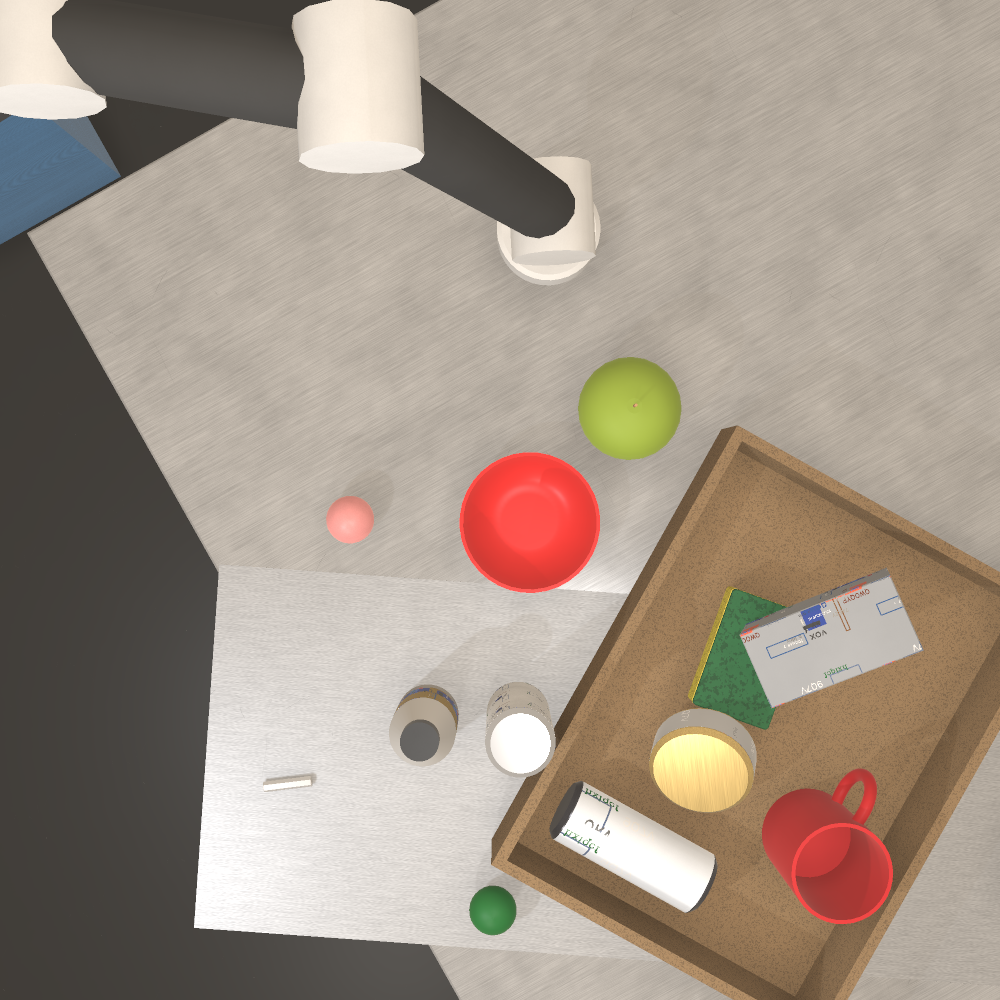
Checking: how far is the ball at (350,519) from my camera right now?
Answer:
105.5 centimetres.
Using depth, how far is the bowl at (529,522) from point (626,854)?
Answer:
28.3 centimetres.
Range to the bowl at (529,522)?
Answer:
109.0 centimetres.
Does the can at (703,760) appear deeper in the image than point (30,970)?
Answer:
Nope.
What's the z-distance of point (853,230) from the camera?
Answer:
109.2 centimetres.
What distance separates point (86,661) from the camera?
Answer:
182.2 centimetres.
